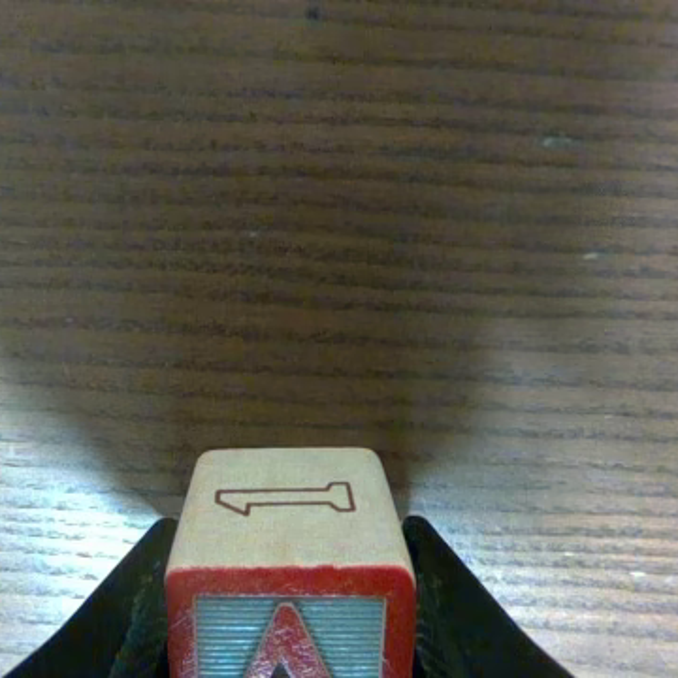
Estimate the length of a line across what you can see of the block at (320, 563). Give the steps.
Real size ≈ 2.8 cm
Edges: (168, 563), (409, 563)
Apparent size = 409 − 168 = 241 px
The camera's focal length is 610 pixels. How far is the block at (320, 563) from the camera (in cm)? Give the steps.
Distance from the camera = focal length × real size ÷ apparent size = 610 × 2.8 ÷ 241 = 7.1 cm
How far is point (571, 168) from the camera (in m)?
0.086
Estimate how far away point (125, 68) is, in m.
0.082
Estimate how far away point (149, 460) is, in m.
0.100
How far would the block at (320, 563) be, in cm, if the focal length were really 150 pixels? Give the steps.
Distance from the camera = focal length × real size ÷ apparent size = 150 × 2.8 ÷ 241 = 1.7 cm
